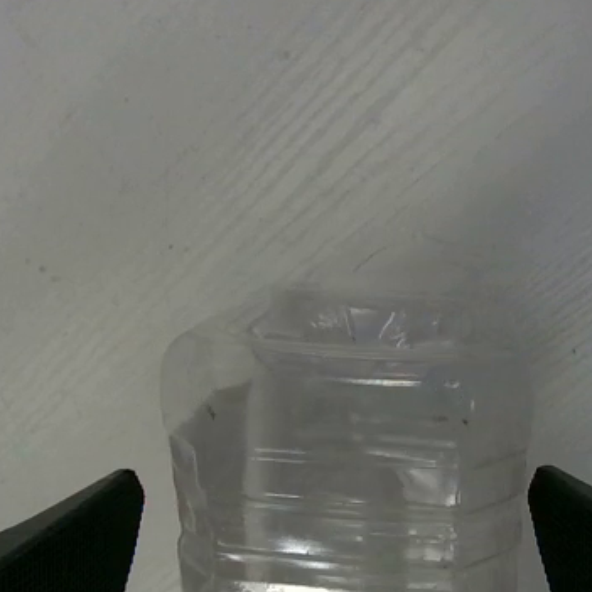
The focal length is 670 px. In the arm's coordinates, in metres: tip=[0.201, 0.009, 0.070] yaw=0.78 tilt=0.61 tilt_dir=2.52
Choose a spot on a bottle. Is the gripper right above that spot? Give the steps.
Bottle: pixel (349, 429)
Spot straight below the gripper: (360, 398)
Offset right in the picture ≈ -0.003 m
Offset up in the picture ≈ -0.011 m
Picture right, in the arm's axes = (cos(yaw), sin(yaw)) = (cos(0.78), sin(0.78)) = (0.711, 0.703)
Picture up, in the arm's axes = (-sin(yaw), cos(yaw)) = (-0.703, 0.711)
Move = offset right × picture right + offset up × picture up = -0.003 × (0.711, 0.703) + (-0.011) × (-0.703, 0.711) = (0.006, -0.010) m
Target = tip + move = (0.201, 0.009) + (0.006, -0.010) = (0.207, -0.001) m
Length of the move = √(0.006² + (-0.010)²) = 0.012 m
Lined up (within 0.02 m)? 0.012 < 0.02, so yes
